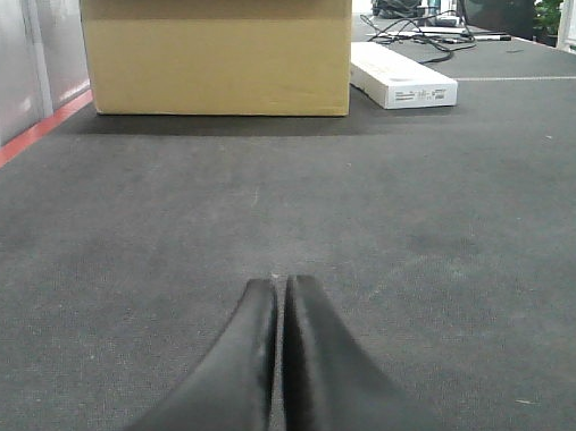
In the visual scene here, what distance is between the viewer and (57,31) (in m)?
1.10

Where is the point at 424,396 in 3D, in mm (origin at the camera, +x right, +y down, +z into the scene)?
(84, 111, 359)

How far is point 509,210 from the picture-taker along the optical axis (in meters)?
0.61

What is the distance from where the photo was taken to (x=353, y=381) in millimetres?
80

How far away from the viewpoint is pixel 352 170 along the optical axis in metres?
0.73

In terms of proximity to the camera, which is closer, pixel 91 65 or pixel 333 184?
pixel 333 184

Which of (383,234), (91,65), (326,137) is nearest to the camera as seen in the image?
(383,234)

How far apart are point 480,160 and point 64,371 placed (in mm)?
586

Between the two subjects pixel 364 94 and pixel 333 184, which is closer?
pixel 333 184

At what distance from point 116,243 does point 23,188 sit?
0.21m

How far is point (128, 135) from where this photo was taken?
2.891 feet

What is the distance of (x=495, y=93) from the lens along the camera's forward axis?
1.14m

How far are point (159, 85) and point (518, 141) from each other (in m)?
0.59

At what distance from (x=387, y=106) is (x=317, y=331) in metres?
0.97

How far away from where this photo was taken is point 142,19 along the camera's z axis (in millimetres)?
906

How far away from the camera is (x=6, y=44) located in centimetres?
89.4

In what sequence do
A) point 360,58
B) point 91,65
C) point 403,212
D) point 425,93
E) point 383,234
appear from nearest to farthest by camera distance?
point 383,234 → point 403,212 → point 91,65 → point 425,93 → point 360,58

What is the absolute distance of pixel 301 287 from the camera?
11.2 centimetres

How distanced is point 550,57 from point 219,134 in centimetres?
111.7

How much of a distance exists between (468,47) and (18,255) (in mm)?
1578

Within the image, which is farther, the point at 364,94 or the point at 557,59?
the point at 557,59

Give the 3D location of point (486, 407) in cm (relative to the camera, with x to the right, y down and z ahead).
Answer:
(11.9, 11.5, 35.1)

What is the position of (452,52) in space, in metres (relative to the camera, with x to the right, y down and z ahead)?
(0.487, -0.483, 1.644)
